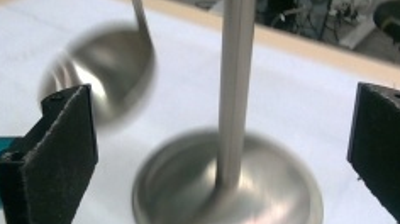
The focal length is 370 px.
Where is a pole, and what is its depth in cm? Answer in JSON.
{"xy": [241, 34], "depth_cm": 21.3}
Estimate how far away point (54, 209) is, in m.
0.076
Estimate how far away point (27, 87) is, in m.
0.419
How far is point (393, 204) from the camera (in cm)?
8.5
